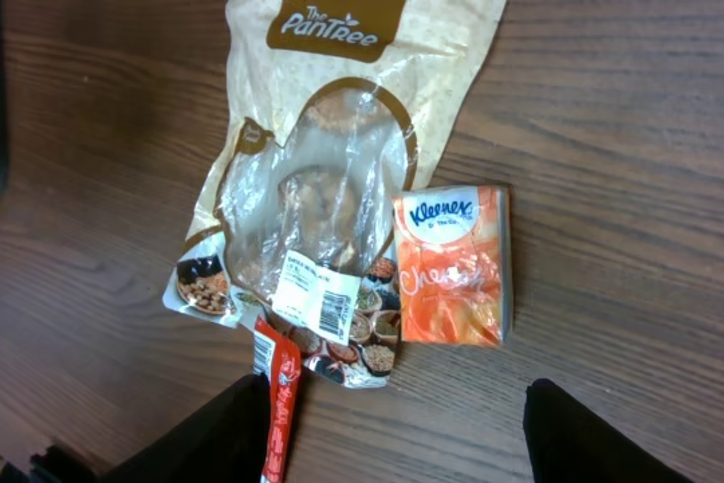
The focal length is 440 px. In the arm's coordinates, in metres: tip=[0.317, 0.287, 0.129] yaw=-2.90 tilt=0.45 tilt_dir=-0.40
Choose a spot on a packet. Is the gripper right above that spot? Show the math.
Packet: pixel (453, 252)
Spot straight below the gripper: (492, 279)
Error right in the picture: about -0.018 m
Error up in the picture: about 0.012 m
Picture right, in the arm's axes = (cos(yaw), sin(yaw)) = (cos(-2.90), sin(-2.90)) = (-0.971, -0.239)
Picture up, in the arm's axes = (-sin(yaw), cos(yaw)) = (0.239, -0.971)
Move = error right * picture right + error up * picture up = -0.018 * (-0.971, -0.239) + 0.012 * (0.239, -0.971) = (0.020, -0.007) m
New position = tip + move = (0.317, 0.287) + (0.020, -0.007) = (0.337, 0.280) m
Distance to move = sqrt(0.020^2 + (-0.007)^2) = 0.021 m
Lined up (within 0.02 m)? 0.021 >= 0.02, so no
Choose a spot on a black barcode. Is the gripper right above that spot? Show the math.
Black barcode: pixel (334, 303)
Spot straight below the gripper: (492, 279)
Error right in the picture: about -0.081 m
Error up in the picture: about -0.021 m
Picture right, in the arm's axes = (cos(yaw), sin(yaw)) = (cos(-2.90), sin(-2.90)) = (-0.971, -0.239)
Picture up, in the arm's axes = (-sin(yaw), cos(yaw)) = (0.239, -0.971)
Move = error right * picture right + error up * picture up = -0.081 * (-0.971, -0.239) + (-0.021) * (0.239, -0.971) = (0.074, 0.040) m
New position = tip + move = (0.317, 0.287) + (0.074, 0.040) = (0.391, 0.327) m
Distance to move = sqrt(0.074^2 + 0.040^2) = 0.084 m
Lined up (within 0.02 m)? 0.084 >= 0.02, so no
